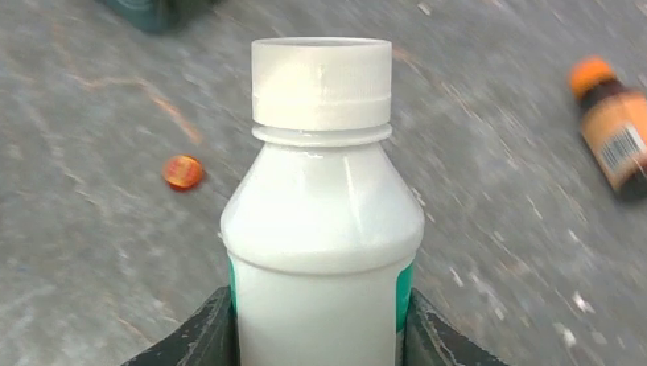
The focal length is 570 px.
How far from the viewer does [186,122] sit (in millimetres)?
422

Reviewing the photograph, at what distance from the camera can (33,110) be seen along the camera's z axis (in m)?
0.430

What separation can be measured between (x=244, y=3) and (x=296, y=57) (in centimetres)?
40.6

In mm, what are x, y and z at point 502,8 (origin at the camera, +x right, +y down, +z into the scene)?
(147, -142, 482)

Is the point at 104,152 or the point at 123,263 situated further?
the point at 104,152

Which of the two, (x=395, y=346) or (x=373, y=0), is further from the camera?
(x=373, y=0)

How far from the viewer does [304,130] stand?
10.9 cm

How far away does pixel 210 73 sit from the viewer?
1.467 feet

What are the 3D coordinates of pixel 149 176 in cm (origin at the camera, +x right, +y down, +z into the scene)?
(-12.0, -0.4, 39.6)

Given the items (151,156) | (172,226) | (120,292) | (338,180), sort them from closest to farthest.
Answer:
(338,180)
(120,292)
(172,226)
(151,156)

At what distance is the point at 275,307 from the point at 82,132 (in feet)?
1.150

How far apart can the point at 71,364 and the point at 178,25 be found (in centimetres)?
27.8

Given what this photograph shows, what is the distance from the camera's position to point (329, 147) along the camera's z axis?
0.110 meters

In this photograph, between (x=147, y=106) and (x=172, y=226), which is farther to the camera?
(x=147, y=106)

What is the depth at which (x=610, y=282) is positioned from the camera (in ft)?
1.146

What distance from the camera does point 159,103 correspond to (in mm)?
431

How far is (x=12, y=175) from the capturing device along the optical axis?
0.399 metres

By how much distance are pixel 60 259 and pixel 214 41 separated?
0.208m

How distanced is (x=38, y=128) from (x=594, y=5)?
1.473 ft

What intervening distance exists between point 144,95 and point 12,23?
0.475 ft

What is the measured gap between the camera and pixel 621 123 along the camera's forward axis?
36.5 cm

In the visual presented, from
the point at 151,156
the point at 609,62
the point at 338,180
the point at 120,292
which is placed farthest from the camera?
the point at 609,62

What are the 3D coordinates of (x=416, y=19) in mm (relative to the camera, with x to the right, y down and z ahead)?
(76, -132, 476)
